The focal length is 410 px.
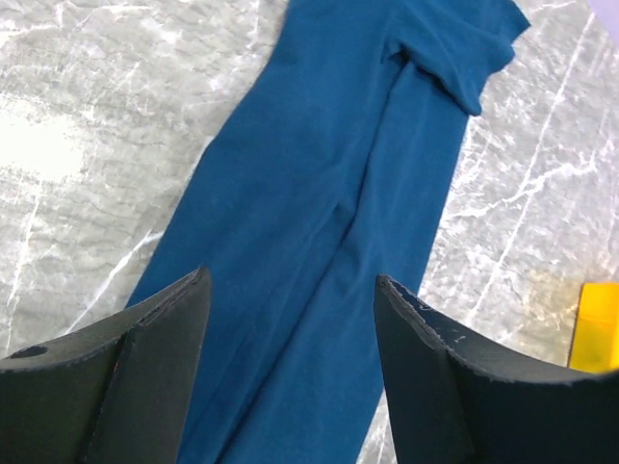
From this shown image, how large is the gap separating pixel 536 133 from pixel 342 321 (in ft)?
1.121

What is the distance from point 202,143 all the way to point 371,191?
135 millimetres

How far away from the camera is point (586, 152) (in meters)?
0.542

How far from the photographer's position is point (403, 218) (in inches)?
13.65

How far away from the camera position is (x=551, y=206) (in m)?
0.494

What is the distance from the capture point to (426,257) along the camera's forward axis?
36.3cm

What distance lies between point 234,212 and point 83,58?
11.9 cm

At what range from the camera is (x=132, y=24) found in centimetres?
23.3

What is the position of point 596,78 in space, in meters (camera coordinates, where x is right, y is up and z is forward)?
(0.395, 0.211, 0.556)

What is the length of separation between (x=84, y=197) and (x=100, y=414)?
0.179m

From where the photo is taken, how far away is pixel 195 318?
128 mm

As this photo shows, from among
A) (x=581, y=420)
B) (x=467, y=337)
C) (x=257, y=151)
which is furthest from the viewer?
(x=257, y=151)

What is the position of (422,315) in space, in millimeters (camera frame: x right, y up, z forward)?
(28, -21, 102)

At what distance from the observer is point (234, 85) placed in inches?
10.54

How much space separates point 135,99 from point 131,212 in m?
0.066

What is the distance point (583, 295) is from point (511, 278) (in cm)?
17.1

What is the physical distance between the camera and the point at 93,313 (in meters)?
0.224

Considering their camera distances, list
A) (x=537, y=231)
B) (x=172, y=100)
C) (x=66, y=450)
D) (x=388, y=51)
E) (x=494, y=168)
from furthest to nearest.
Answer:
(x=537, y=231) > (x=494, y=168) > (x=388, y=51) > (x=172, y=100) > (x=66, y=450)

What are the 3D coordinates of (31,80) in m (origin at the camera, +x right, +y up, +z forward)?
(-0.143, 0.078, 0.207)

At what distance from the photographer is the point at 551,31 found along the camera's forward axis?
1.604ft

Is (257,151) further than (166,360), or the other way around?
(257,151)

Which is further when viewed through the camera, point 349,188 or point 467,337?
point 349,188

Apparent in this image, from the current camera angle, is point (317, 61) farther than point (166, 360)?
Yes
